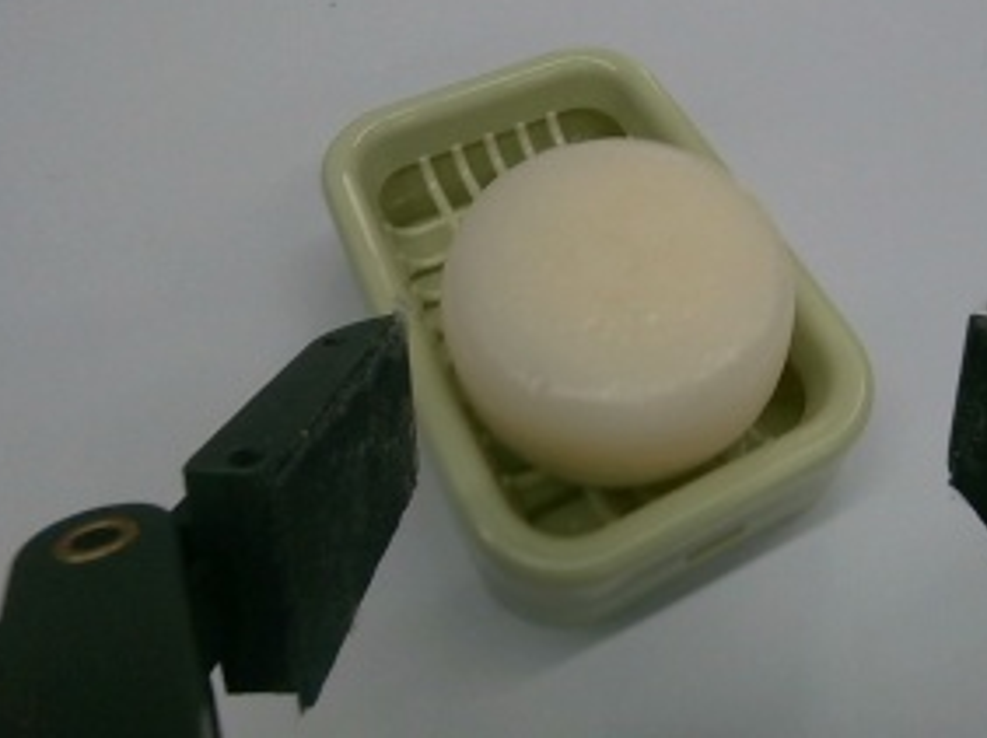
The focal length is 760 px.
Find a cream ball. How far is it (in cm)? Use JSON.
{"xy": [621, 267], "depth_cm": 13.9}
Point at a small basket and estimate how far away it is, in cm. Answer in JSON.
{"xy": [582, 547], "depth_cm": 12.9}
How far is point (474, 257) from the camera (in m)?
0.144
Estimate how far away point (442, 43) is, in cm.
24.1
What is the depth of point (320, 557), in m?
0.072
